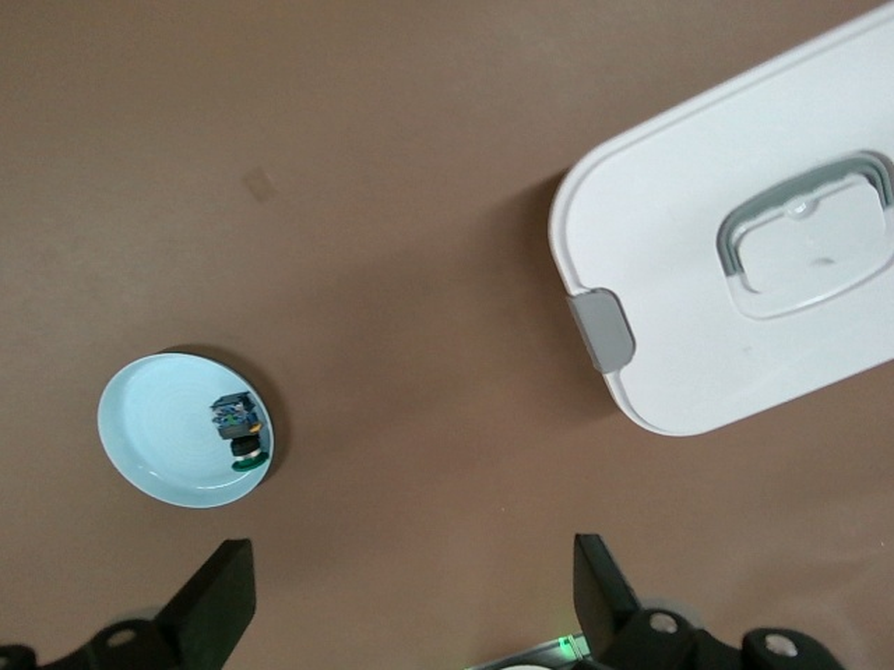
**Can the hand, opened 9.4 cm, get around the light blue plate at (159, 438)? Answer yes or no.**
no

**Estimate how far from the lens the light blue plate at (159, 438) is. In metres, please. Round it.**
0.59 m

